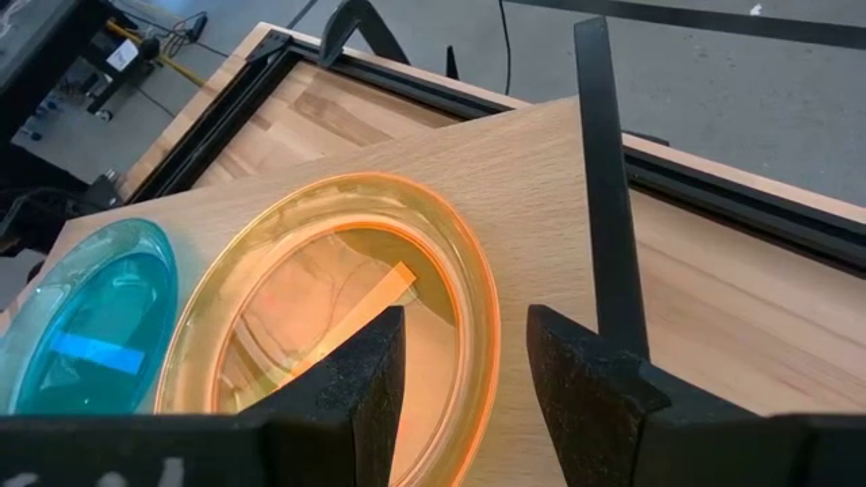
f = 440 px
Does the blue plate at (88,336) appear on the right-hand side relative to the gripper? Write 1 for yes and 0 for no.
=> 0
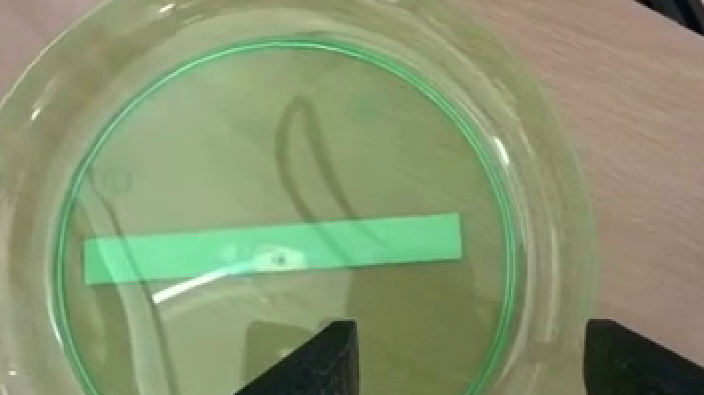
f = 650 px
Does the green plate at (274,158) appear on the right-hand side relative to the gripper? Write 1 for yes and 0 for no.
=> 0
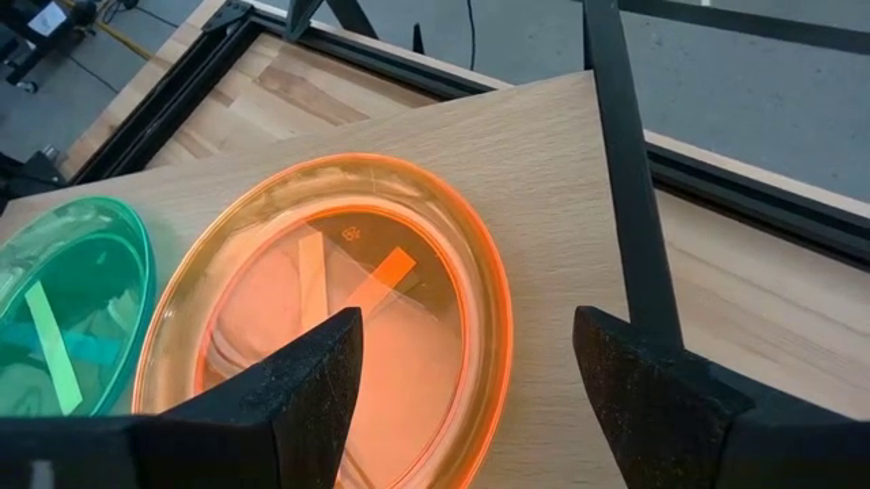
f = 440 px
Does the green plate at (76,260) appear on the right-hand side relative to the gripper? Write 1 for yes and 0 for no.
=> 0
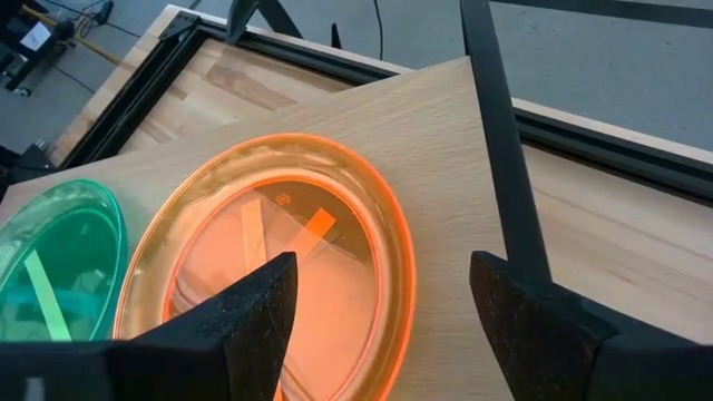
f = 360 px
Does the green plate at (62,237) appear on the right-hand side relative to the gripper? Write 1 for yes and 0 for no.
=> 0
